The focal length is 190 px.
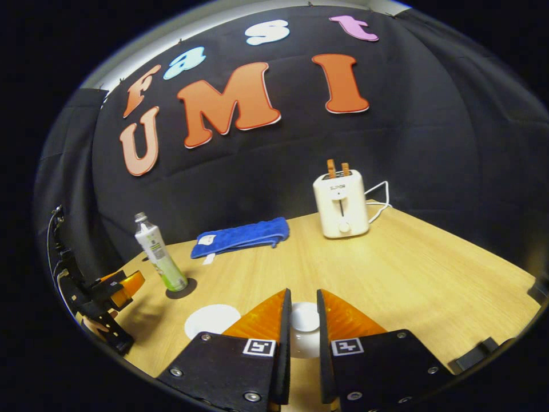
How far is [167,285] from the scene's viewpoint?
0.35 metres

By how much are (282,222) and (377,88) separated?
0.68 m

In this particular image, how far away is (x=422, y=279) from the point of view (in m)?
0.19

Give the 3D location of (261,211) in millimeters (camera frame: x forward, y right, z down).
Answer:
(711, -50, 24)

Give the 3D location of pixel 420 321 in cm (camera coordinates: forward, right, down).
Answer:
(12.4, 16.9, 16.0)

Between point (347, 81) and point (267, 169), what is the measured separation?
483mm

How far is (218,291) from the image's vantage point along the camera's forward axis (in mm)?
343

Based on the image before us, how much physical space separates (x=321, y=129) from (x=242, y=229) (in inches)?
19.41

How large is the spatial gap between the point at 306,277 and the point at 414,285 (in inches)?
7.83

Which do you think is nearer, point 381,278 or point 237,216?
point 381,278

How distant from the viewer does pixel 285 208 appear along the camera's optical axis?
701 mm

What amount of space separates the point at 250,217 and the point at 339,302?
62.9cm

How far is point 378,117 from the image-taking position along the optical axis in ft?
1.70

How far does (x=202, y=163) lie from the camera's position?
0.65m

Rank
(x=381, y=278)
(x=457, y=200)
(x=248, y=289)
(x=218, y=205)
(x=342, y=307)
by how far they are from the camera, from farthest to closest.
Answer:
(x=218, y=205) > (x=457, y=200) > (x=248, y=289) > (x=381, y=278) > (x=342, y=307)

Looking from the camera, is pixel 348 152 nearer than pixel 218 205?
Yes

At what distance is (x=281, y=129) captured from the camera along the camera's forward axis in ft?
1.94

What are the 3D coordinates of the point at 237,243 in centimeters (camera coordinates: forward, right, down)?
(56.0, -11.8, 13.2)

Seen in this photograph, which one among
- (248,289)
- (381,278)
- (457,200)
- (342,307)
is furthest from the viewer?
(457,200)

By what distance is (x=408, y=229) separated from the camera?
358 mm

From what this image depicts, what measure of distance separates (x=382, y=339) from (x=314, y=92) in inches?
27.91

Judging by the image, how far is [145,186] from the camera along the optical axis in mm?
678

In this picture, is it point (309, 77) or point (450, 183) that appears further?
point (309, 77)
